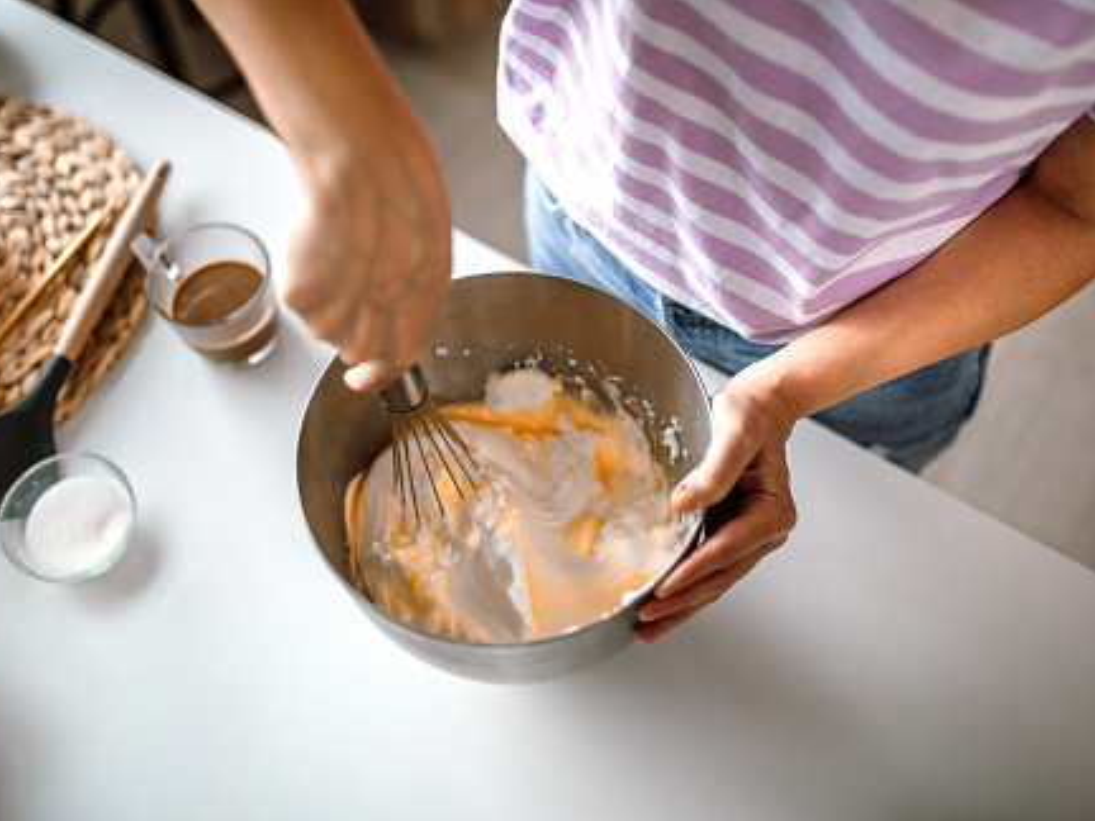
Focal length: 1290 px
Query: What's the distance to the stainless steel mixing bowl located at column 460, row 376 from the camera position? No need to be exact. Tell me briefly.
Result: Maybe 0.78 meters.
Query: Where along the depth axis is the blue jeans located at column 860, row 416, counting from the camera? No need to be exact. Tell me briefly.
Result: Around 0.88 meters.
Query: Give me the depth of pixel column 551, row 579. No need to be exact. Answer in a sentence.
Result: The depth is 0.73 meters.
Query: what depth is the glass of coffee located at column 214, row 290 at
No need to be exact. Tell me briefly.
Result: Maybe 0.84 meters.
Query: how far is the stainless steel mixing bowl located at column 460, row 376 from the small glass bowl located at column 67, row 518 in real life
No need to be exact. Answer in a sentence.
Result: My estimate is 0.25 meters.
